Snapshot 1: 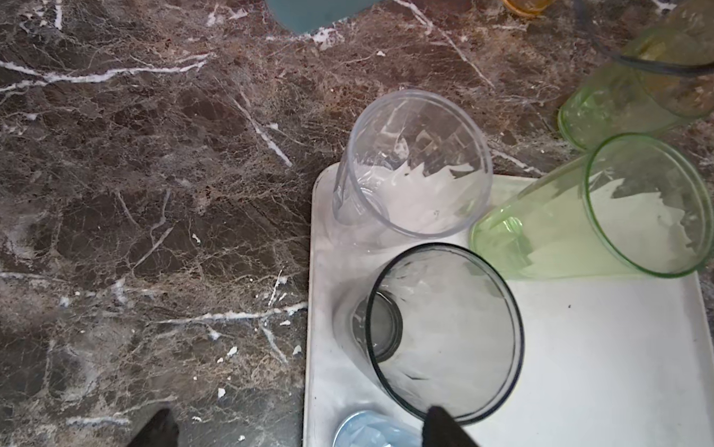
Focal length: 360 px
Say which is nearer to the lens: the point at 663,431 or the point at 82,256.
point at 82,256

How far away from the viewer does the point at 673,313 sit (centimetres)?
40.6

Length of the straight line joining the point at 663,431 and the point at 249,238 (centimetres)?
40.9

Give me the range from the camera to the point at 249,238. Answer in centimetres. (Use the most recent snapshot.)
31.3

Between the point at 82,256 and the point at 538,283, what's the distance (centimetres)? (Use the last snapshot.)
41.5

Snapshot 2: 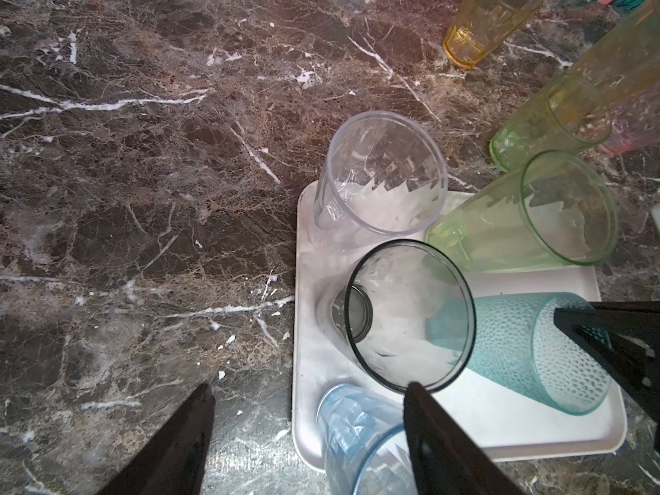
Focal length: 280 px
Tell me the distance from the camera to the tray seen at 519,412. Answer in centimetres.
32.9

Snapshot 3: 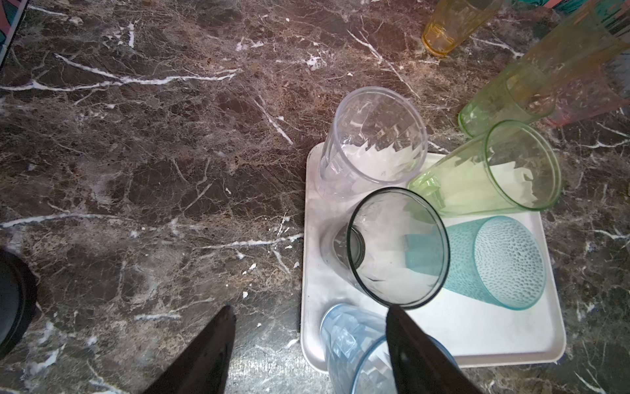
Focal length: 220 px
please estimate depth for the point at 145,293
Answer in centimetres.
25.1

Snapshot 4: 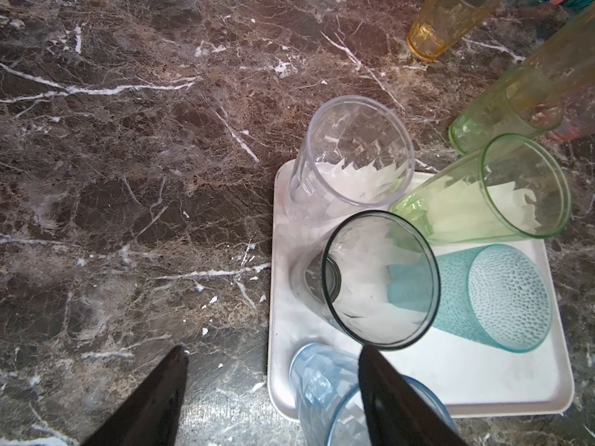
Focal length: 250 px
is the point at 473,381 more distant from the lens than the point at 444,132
no

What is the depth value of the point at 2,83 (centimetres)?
25.3

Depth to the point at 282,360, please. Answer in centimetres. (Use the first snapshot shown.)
29.8

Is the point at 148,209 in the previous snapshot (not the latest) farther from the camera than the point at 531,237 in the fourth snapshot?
yes

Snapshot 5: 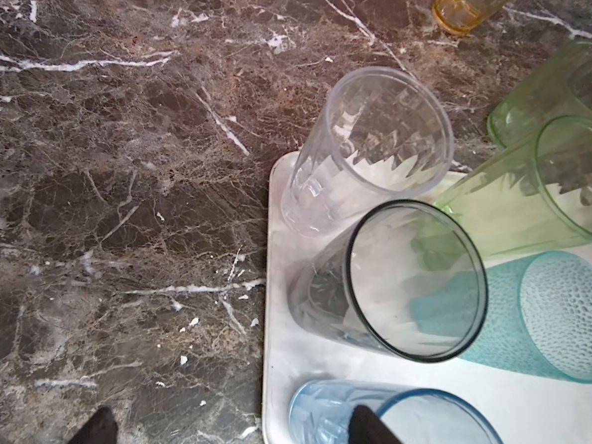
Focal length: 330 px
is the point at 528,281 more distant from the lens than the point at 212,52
no

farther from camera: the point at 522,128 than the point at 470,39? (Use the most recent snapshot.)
no

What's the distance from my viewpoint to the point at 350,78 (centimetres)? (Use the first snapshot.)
37.8

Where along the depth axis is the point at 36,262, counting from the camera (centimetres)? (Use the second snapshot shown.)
23.9

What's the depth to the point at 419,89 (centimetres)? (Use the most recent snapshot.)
24.0

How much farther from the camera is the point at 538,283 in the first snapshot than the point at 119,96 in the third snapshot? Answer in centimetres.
7.8

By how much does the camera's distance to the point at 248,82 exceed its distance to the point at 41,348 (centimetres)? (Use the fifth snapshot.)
13.6

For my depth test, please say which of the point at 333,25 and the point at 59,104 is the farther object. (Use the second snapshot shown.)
point at 333,25

